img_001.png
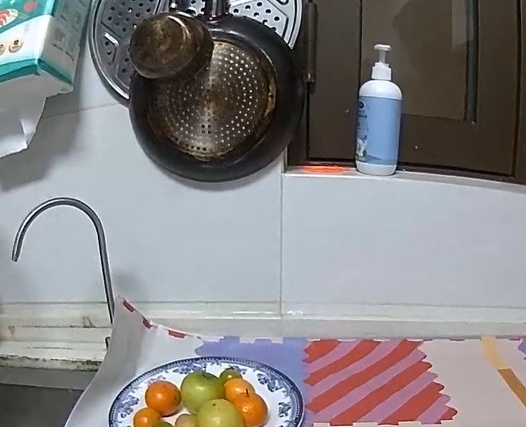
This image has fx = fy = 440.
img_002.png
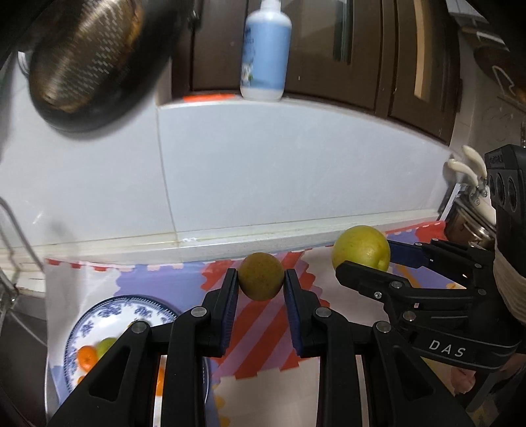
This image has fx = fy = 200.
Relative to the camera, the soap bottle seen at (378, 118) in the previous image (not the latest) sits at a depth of 57.1 centimetres.
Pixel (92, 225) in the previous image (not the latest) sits 61.9 centimetres from the camera.
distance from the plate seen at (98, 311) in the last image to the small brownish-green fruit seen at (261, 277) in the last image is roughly 28.0 centimetres
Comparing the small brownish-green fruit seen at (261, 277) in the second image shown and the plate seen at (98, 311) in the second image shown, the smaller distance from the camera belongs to the small brownish-green fruit.
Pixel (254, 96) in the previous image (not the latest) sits 52.7 centimetres from the camera.
